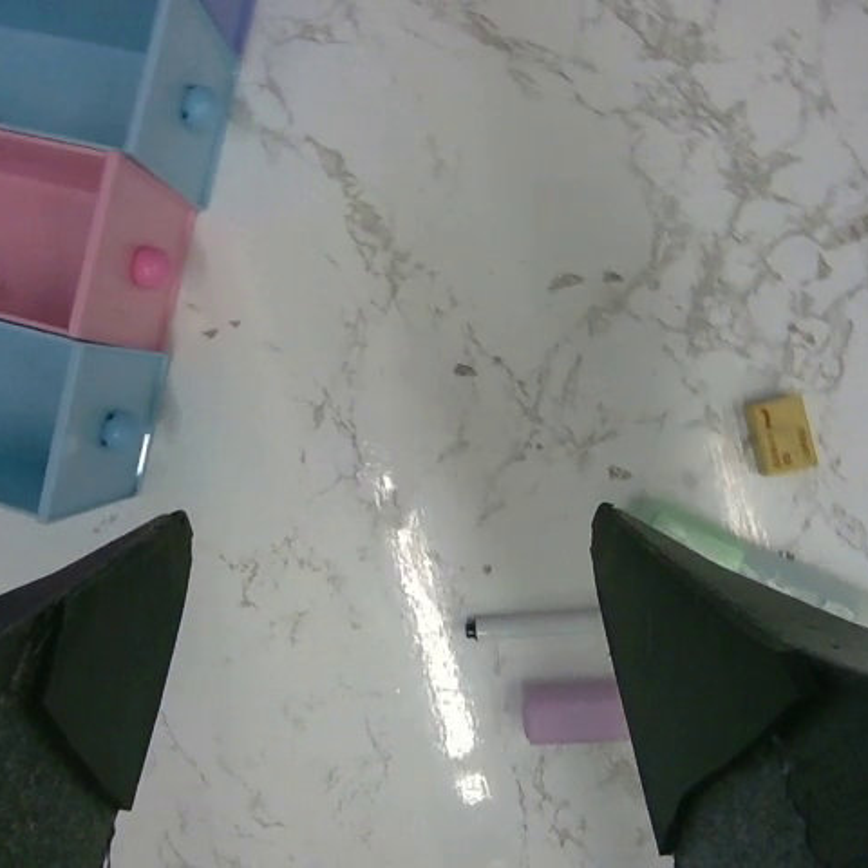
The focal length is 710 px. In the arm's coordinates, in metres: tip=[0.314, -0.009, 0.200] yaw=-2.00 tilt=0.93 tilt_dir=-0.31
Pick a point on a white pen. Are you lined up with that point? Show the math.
White pen: pixel (516, 624)
Going straight down, the gripper lands at: (455, 492)
Offset right in the image ≈ 0.028 m
Offset up in the image ≈ -0.061 m
Image right, in the arm's axes = (cos(yaw), sin(yaw)) = (cos(-2.00), sin(-2.00)) = (-0.416, -0.909)
Image up, in the arm's axes = (-sin(yaw), cos(yaw)) = (0.909, -0.416)
Move = offset right × image right + offset up × image up = 0.028 × (-0.416, -0.909) + (-0.061) × (0.909, -0.416) = (-0.067, 0.000) m
New position = tip + move = (0.314, -0.009) + (-0.067, 0.000) = (0.247, -0.009) m
Length of the move = √((-0.067)² + 0.000²) = 0.067 m
Lined up (within 0.02 m)? 0.067 ≥ 0.02, so no
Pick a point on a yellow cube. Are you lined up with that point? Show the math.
Yellow cube: pixel (776, 424)
Going straight down, the gripper lands at: (455, 492)
Offset right in the image ≈ 0.140 m
Offset up in the image ≈ 0.030 m
Image right, in the arm's axes = (cos(yaw), sin(yaw)) = (cos(-2.00), sin(-2.00)) = (-0.416, -0.909)
Image up, in the arm's axes = (-sin(yaw), cos(yaw)) = (0.909, -0.416)
Move = offset right × image right + offset up × image up = 0.140 × (-0.416, -0.909) + 0.030 × (0.909, -0.416) = (-0.031, -0.140) m
New position = tip + move = (0.314, -0.009) + (-0.031, -0.140) = (0.283, -0.149) m
Length of the move = √((-0.031)² + (-0.140)²) = 0.143 m
Lined up (within 0.02 m)? 0.143 ≥ 0.02, so no
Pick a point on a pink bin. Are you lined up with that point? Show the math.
Pink bin: pixel (42, 234)
Going straight down, the gripper lands at: (455, 492)
Offset right in the image ≈ -0.205 m
Offset up in the image ≈ 0.129 m
Image right, in the arm's axes = (cos(yaw), sin(yaw)) = (cos(-2.00), sin(-2.00)) = (-0.416, -0.909)
Image up, in the arm's axes = (-sin(yaw), cos(yaw)) = (0.909, -0.416)
Move = offset right × image right + offset up × image up = -0.205 × (-0.416, -0.909) + 0.129 × (0.909, -0.416) = (0.203, 0.133) m
New position = tip + move = (0.314, -0.009) + (0.203, 0.133) = (0.517, 0.124) m
Length of the move = √(0.203² + 0.133²) = 0.243 m
Lined up (within 0.02 m)? 0.243 ≥ 0.02, so no
